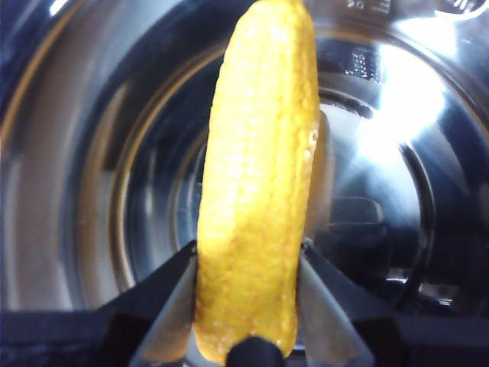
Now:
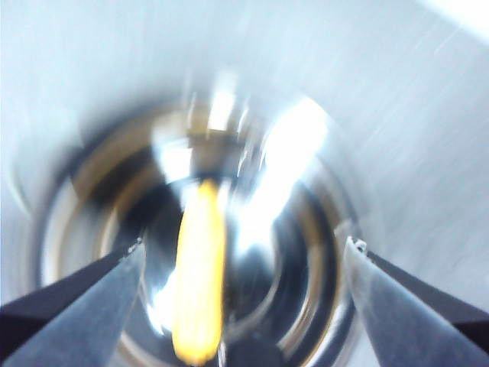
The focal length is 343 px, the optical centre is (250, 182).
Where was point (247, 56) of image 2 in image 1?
out of view
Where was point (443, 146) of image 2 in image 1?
out of view
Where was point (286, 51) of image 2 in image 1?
out of view
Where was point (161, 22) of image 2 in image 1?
out of view
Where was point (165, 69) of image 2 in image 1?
out of view
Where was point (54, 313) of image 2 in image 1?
on the gripper
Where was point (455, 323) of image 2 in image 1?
on the gripper
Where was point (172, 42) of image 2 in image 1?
out of view
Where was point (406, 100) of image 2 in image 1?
out of view
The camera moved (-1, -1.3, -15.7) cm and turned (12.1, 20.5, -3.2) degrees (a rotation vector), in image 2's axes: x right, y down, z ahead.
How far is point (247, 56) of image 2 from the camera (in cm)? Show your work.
In image 1: out of view, so can't triangulate
Depth ≈ 41.2 cm
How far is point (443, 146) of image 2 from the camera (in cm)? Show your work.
In image 1: out of view, so can't triangulate
Depth ≈ 39.6 cm
